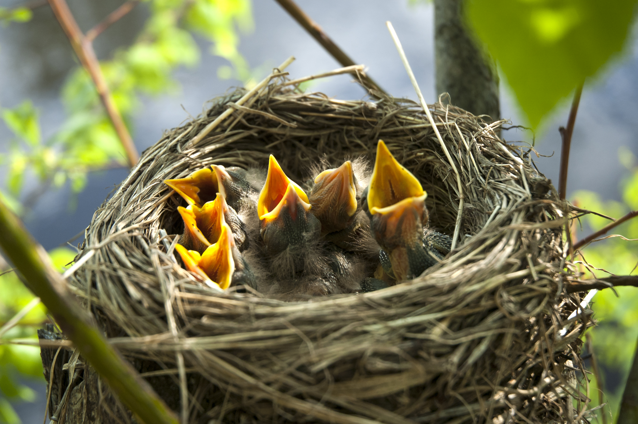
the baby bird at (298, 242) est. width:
2.6 cm
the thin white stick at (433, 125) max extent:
7.3 cm
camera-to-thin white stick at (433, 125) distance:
19.0 cm
